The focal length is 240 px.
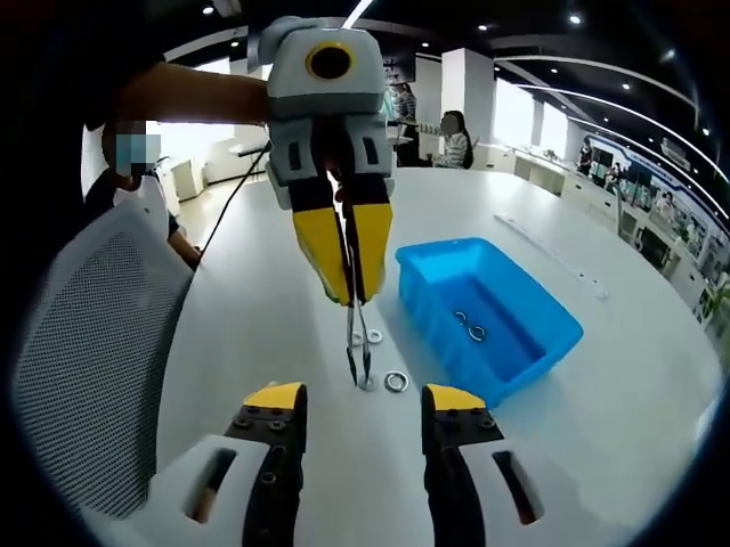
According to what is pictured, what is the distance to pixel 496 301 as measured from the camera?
0.245 meters

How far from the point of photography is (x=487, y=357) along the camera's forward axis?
7.49 inches

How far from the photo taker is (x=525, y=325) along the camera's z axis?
0.684 ft

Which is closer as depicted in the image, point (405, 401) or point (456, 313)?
point (405, 401)

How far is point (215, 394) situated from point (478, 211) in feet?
1.815

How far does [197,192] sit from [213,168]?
64.2cm

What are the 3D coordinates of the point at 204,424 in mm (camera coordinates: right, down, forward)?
(-127, 115, 131)

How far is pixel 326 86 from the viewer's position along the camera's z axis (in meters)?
0.112

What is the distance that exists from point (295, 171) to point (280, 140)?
3.1 cm

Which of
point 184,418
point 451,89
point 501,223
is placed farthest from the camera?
point 451,89

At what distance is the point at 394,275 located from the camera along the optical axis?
0.951 feet

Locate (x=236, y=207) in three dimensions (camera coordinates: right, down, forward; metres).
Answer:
(-0.307, -0.167, 0.492)

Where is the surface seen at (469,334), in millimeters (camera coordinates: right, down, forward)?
(98, 53, 211)

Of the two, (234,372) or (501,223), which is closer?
(234,372)

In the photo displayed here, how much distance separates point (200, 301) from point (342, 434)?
22.8 centimetres

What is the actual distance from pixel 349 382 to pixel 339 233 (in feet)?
0.402

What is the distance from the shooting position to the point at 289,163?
0.120 meters

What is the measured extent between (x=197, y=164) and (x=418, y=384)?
466.7 cm

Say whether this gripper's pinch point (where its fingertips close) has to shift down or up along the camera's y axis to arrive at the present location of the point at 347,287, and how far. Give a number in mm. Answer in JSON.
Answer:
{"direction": "up", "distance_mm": 58}

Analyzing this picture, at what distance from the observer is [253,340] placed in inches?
8.10

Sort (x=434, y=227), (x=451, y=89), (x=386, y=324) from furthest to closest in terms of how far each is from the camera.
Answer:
1. (x=451, y=89)
2. (x=434, y=227)
3. (x=386, y=324)

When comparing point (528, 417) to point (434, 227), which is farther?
point (434, 227)

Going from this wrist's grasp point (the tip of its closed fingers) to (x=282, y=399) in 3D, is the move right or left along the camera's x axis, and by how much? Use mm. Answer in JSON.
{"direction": "left", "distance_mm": 40}

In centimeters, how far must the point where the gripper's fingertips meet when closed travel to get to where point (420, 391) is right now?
6.4

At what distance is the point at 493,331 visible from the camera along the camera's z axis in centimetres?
21.5

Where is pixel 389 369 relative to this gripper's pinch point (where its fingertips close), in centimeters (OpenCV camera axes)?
(1.4, 1.3, 6.2)

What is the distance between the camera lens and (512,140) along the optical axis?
3.697 meters
